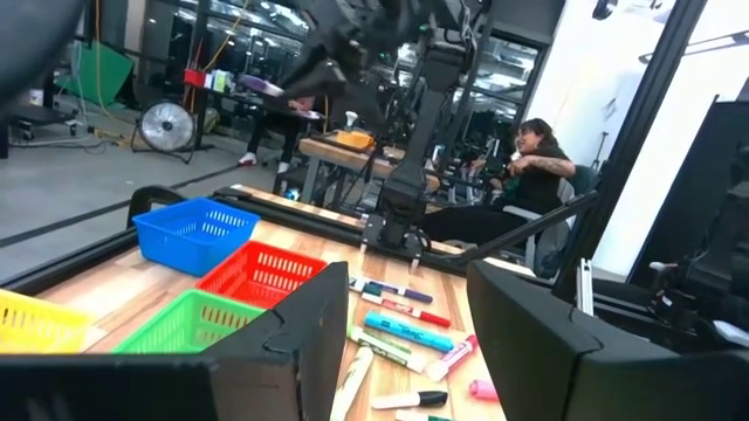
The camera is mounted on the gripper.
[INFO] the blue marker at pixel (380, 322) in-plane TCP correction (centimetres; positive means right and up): -0.6, -25.2
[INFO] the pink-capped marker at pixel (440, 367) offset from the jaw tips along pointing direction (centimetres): 26.3
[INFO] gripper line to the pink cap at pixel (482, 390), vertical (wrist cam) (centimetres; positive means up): -28.3
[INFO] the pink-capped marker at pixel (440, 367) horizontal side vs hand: right
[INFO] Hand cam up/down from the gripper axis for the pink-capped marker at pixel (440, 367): down
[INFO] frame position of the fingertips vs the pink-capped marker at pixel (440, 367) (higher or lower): higher
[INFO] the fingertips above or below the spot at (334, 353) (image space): above
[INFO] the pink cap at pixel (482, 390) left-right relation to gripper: right
